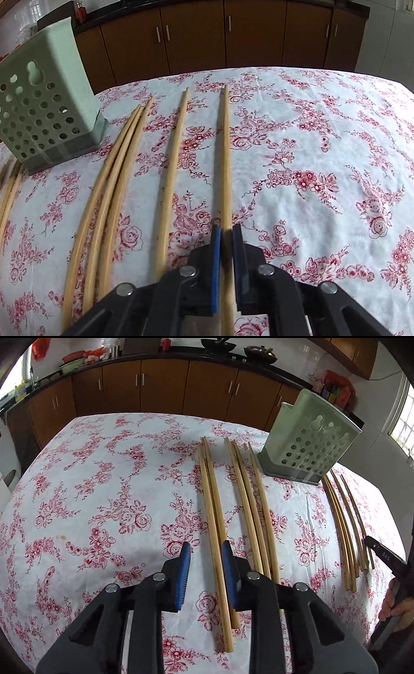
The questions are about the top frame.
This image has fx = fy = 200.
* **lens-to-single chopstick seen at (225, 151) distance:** 6.8 inches
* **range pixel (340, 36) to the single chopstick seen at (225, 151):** 65.1 inches
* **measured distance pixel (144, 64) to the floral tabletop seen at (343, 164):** 51.7 inches
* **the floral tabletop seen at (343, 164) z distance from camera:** 6.1 inches
